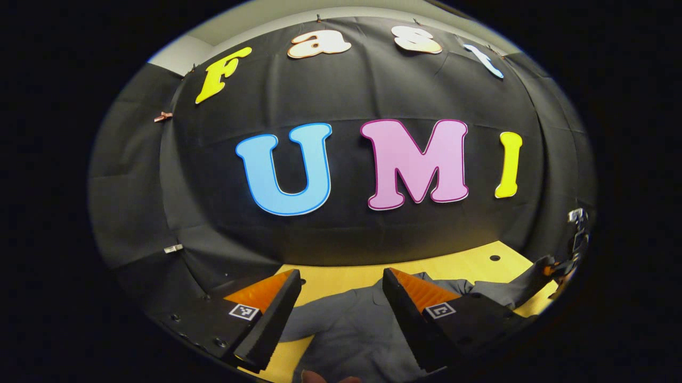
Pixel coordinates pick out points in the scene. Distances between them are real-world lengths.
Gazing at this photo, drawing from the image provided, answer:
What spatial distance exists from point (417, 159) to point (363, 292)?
523 mm

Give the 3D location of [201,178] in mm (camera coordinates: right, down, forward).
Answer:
(-581, -79, 532)

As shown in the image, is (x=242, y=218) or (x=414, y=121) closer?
(x=414, y=121)

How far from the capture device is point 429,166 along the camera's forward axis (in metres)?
0.464

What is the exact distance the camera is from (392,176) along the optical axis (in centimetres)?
48.8

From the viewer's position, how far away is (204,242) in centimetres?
56.9

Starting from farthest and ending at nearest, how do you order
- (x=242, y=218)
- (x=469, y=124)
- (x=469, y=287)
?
(x=242, y=218), (x=469, y=124), (x=469, y=287)

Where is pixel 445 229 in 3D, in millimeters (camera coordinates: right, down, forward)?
(391, 143, 537)

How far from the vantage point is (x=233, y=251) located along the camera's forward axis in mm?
642

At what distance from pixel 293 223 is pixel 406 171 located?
425mm

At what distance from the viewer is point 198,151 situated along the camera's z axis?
1.626 feet

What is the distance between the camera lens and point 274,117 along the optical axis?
46.2 centimetres

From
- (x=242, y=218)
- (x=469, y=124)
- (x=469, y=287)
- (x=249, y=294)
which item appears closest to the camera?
(x=249, y=294)

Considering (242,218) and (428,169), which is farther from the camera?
(242,218)

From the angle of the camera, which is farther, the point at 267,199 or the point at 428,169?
the point at 267,199

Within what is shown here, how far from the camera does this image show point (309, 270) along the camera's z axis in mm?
674

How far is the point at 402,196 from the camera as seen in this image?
505mm

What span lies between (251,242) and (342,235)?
0.408 metres

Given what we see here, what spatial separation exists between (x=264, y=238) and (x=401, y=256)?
56.1cm

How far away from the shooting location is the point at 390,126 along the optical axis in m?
0.443

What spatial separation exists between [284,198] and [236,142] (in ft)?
0.942

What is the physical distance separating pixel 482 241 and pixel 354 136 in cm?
74.6

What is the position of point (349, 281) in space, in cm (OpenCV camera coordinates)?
(3.3, 37.4, 57.6)
